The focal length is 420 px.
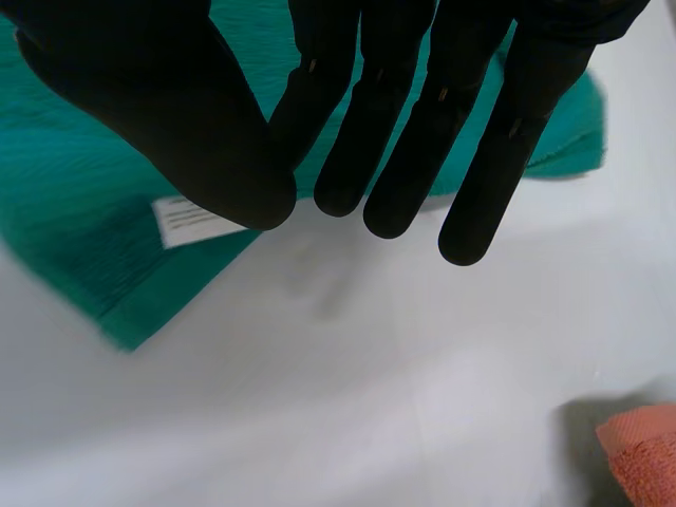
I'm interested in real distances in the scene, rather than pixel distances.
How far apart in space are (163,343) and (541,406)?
0.805 feet

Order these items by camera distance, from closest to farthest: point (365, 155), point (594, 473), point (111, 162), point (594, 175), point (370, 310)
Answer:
point (365, 155) < point (111, 162) < point (370, 310) < point (594, 473) < point (594, 175)

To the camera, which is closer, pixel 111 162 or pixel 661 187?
pixel 111 162

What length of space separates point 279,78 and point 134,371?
0.165 metres

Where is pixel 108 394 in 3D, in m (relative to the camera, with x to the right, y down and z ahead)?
(-0.090, 0.058, 0.165)

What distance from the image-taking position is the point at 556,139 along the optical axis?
1.090 feet

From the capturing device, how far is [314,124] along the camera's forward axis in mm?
134

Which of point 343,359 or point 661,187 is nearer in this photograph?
point 343,359

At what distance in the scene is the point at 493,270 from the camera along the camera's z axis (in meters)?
0.283

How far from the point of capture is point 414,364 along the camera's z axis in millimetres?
237

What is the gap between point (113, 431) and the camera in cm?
16.4

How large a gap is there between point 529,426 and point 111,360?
25.2 cm

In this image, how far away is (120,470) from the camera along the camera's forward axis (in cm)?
16.2

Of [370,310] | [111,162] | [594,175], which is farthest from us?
[594,175]

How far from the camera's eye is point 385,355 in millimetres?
229

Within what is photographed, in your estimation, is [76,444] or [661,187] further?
[661,187]

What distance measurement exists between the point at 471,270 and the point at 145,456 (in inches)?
8.28

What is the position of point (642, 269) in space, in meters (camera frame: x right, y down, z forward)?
(0.281, 0.018, 0.376)

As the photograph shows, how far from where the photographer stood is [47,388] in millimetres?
157

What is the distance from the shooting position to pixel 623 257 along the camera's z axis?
364 millimetres

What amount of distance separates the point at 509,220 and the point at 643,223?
0.190 meters

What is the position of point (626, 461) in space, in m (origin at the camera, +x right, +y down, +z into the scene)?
(0.162, 0.117, 0.228)

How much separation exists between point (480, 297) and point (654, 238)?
251 millimetres
